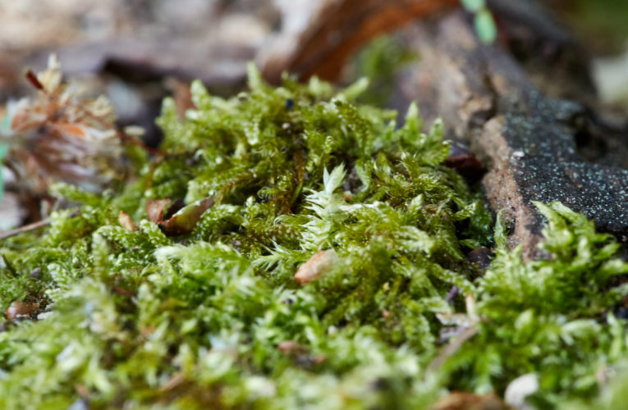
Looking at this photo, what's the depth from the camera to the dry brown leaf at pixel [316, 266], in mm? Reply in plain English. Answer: About 77 mm.
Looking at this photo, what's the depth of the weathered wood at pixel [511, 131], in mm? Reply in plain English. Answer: About 98 mm.
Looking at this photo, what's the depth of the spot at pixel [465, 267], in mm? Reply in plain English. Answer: About 80 mm.
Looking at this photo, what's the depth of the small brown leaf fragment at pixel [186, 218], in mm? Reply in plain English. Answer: About 87 mm.
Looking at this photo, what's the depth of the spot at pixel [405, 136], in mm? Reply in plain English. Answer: About 96 mm.
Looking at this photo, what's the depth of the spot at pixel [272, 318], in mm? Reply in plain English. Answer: About 72 mm.
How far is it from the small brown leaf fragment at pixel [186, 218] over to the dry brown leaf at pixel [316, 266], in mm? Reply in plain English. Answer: Around 21 mm.
